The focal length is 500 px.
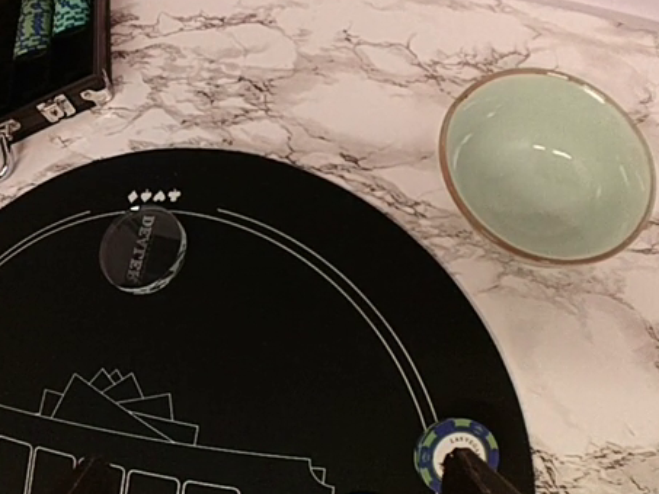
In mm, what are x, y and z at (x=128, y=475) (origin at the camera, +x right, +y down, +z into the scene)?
(-113, 135, 254)

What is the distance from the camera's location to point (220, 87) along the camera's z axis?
368 millimetres

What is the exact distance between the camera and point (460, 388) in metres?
0.26

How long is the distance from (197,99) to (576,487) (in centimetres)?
36.6

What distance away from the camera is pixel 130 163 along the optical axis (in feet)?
1.14

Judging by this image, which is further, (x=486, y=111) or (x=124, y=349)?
(x=124, y=349)

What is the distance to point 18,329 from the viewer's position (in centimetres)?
30.1

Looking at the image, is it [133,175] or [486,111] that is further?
[133,175]

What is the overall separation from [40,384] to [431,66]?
354mm

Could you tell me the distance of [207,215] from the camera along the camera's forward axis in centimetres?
31.8

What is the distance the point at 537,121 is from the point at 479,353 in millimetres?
136

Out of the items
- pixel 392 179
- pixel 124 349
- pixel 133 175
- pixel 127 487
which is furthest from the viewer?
pixel 133 175

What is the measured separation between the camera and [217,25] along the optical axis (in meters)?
0.40

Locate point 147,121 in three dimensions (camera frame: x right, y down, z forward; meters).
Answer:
(-0.140, -0.098, 0.364)

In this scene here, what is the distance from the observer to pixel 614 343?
25.7 cm

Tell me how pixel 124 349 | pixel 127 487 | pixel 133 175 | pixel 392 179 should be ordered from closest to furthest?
pixel 127 487 < pixel 124 349 < pixel 392 179 < pixel 133 175

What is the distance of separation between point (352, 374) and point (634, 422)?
6.55 inches

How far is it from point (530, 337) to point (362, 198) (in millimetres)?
132

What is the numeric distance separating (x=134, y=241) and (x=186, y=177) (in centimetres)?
5.8

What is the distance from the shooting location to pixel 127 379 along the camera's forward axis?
27.9cm

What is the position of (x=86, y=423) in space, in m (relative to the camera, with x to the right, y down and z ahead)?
(-0.146, 0.110, 0.269)

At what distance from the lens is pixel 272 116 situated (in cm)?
34.9

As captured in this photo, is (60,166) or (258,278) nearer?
(258,278)
